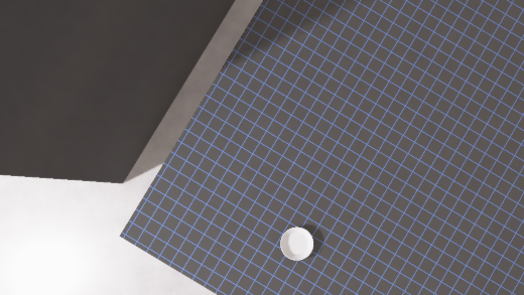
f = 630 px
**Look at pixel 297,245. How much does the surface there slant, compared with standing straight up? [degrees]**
90°.

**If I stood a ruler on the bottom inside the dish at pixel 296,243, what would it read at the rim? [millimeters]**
8 mm.

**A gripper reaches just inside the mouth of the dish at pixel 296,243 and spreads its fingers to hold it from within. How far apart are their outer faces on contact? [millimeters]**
57 mm.

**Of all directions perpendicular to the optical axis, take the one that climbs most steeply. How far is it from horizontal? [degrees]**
6°.

